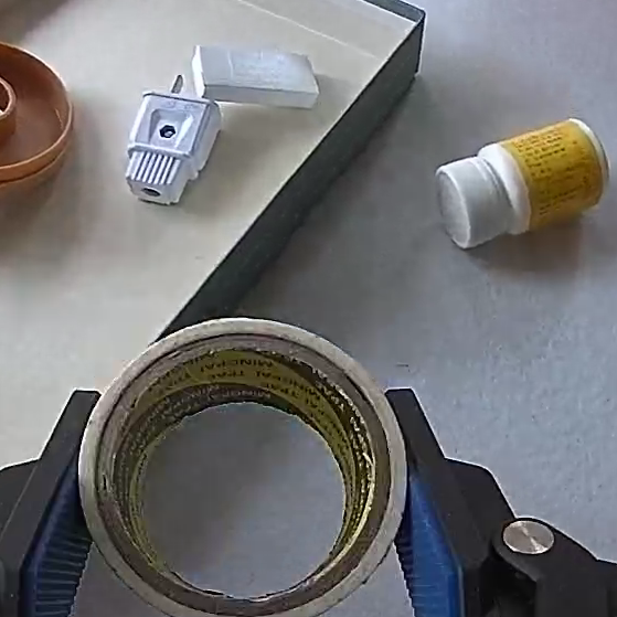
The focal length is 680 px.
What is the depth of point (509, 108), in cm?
28.4
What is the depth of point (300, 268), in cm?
25.0
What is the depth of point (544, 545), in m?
0.07
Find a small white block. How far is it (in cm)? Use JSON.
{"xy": [252, 73], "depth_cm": 27.1}
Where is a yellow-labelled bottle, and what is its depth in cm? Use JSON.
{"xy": [524, 178], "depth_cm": 22.5}
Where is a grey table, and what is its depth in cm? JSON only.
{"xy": [568, 469], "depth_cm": 20.2}
